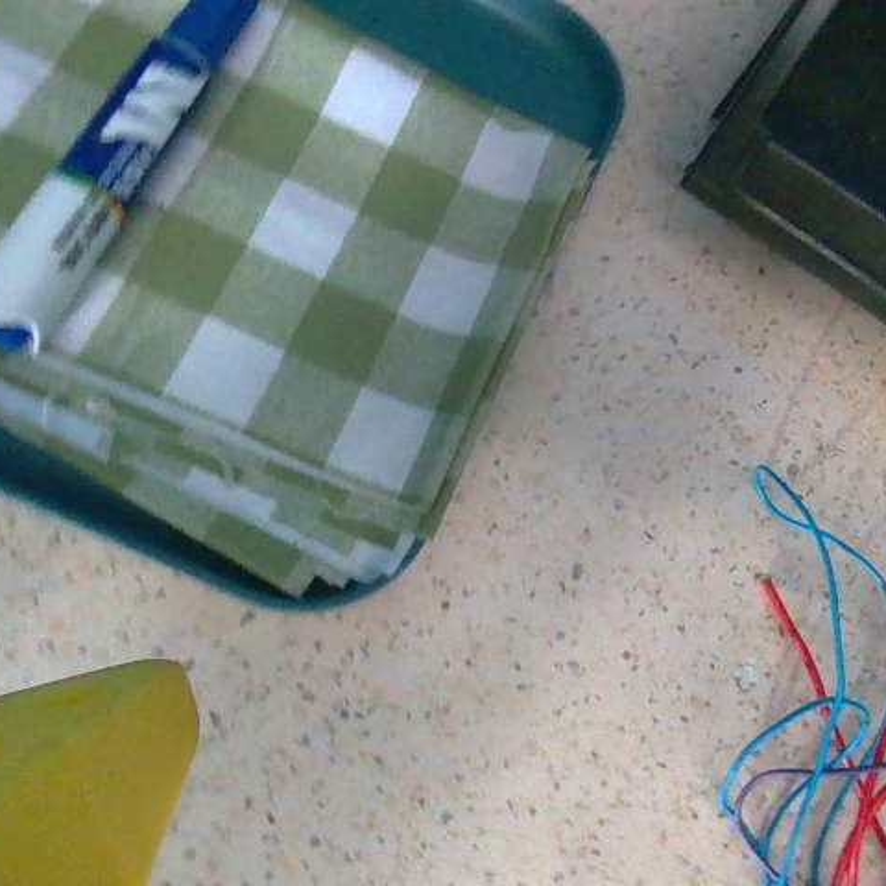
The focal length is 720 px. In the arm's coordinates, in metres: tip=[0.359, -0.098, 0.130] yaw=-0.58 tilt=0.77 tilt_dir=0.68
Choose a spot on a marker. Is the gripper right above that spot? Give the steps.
Marker: pixel (102, 167)
Where the gripper would land: (430, 661)
Gap right in the image ≈ -0.094 m
Gap up in the image ≈ 0.126 m
Image right, in the arm's axes = (cos(yaw), sin(yaw)) = (cos(-0.58), sin(-0.58)) = (0.836, -0.548)
Image up, in the arm's axes = (-sin(yaw), cos(yaw)) = (0.548, 0.836)
Move = gap right × image right + gap up × image up = -0.094 × (0.836, -0.548) + 0.126 × (0.548, 0.836) = (-0.010, 0.157) m
Target = tip + move = (0.359, -0.098) + (-0.010, 0.157) = (0.349, 0.059) m
Length of the move = √((-0.010)² + 0.157²) = 0.157 m
Lined up (within 0.02 m)? 0.157 ≥ 0.02, so no
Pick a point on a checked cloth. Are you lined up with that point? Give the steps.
Checked cloth: pixel (314, 277)
Where the gripper would land: (430, 661)
Gap right in the image ≈ -0.039 m
Gap up in the image ≈ 0.109 m
Image right, in the arm's axes = (cos(yaw), sin(yaw)) = (cos(-0.58), sin(-0.58)) = (0.836, -0.548)
Image up, in the arm's axes = (-sin(yaw), cos(yaw)) = (0.548, 0.836)
Move = gap right × image right + gap up × image up = -0.039 × (0.836, -0.548) + 0.109 × (0.548, 0.836) = (0.027, 0.112) m
Target = tip + move = (0.359, -0.098) + (0.027, 0.112) = (0.386, 0.014) m
Length of the move = √(0.027² + 0.112²) = 0.115 m
Lined up (within 0.02 m)? 0.115 ≥ 0.02, so no
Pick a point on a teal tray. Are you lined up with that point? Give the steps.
Teal tray: pixel (554, 74)
Where the gripper would land: (430, 661)
Gap right in the image ≈ 0.034 m
Gap up in the image ≈ 0.197 m
Image right, in the arm's axes = (cos(yaw), sin(yaw)) = (cos(-0.58), sin(-0.58)) = (0.836, -0.548)
Image up, in the arm's axes = (-sin(yaw), cos(yaw)) = (0.548, 0.836)
Move = gap right × image right + gap up × image up = 0.034 × (0.836, -0.548) + 0.197 × (0.548, 0.836) = (0.136, 0.146) m
Target = tip + move = (0.359, -0.098) + (0.136, 0.146) = (0.495, 0.048) m
Length of the move = √(0.136² + 0.146²) = 0.200 m
Lined up (within 0.02 m)? 0.200 ≥ 0.02, so no
